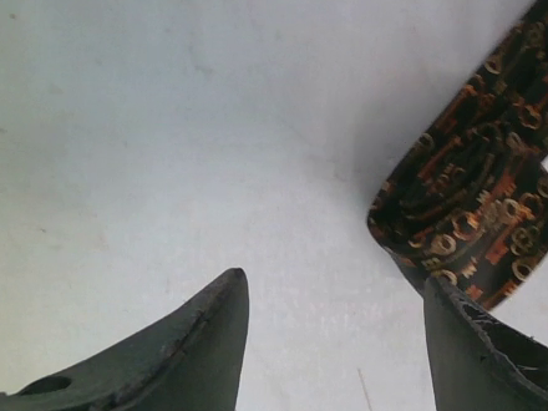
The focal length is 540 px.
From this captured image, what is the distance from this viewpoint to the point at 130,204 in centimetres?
20.8

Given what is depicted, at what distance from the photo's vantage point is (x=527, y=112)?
0.23 meters

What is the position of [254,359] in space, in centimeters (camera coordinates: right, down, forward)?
(-0.8, 6.7, 23.2)

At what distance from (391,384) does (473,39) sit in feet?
0.54

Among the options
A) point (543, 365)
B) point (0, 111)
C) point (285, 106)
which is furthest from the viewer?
point (285, 106)

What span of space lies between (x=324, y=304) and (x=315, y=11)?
12.2cm

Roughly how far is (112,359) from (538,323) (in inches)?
9.69

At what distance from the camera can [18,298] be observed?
0.671ft

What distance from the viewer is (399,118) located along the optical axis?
22.7cm

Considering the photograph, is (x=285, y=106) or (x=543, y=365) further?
(x=285, y=106)

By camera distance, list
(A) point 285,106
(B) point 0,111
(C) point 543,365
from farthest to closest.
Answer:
1. (A) point 285,106
2. (B) point 0,111
3. (C) point 543,365

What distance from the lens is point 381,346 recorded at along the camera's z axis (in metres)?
0.25

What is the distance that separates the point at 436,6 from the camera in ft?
0.73

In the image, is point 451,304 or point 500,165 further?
point 500,165

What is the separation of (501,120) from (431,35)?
0.160 feet

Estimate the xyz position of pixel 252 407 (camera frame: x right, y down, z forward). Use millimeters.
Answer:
(-9, 90, 236)

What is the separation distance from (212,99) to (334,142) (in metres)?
0.05

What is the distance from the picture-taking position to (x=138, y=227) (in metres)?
0.21

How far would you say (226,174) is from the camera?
0.21 meters

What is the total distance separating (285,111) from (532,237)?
108mm

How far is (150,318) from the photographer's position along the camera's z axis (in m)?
0.22

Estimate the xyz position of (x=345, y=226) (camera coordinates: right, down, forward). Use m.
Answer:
(0.031, 0.009, 0.230)

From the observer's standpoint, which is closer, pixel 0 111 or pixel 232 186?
pixel 0 111
